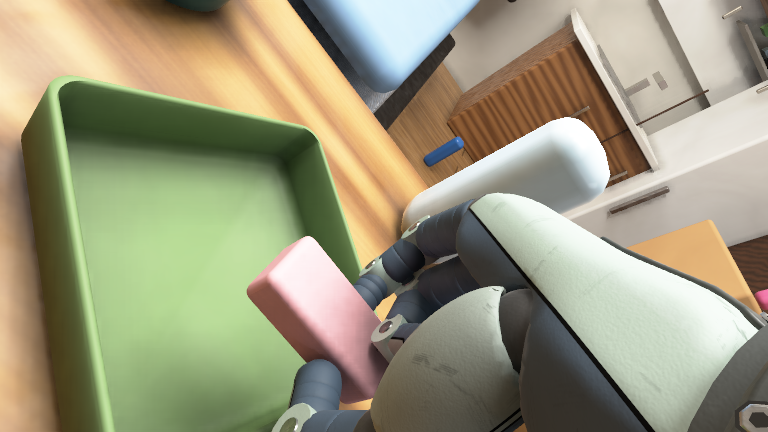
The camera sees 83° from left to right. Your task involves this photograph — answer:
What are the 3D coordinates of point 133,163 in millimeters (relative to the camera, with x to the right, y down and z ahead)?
(-104, -22, 182)

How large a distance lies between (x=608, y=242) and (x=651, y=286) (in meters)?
0.028

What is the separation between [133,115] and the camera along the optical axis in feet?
0.558

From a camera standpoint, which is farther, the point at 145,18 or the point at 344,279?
the point at 145,18

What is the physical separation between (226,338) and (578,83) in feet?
8.168

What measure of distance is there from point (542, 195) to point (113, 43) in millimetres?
234

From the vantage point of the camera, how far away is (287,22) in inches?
12.59

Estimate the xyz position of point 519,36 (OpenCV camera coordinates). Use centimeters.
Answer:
(87.9, -116.5, 283.6)

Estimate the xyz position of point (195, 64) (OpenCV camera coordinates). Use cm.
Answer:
(-10.1, -8.1, 23.5)

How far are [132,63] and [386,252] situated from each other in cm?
15.4

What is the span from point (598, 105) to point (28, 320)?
2.591m

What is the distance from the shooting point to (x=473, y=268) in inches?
4.02

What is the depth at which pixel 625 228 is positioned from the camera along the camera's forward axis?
8.119 ft

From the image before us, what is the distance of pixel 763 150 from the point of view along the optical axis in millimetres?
2060

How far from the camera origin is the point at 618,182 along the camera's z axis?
8.216 feet

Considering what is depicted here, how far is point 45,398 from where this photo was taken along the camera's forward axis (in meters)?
0.133

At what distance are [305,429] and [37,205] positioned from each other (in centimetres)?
11.5

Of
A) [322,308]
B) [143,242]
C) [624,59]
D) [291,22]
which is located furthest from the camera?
[624,59]

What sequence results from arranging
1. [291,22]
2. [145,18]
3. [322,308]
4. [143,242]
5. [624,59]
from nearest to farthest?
[322,308], [143,242], [145,18], [291,22], [624,59]

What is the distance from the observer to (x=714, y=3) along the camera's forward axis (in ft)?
7.834

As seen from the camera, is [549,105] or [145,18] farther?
[549,105]

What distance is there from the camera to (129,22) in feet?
0.701
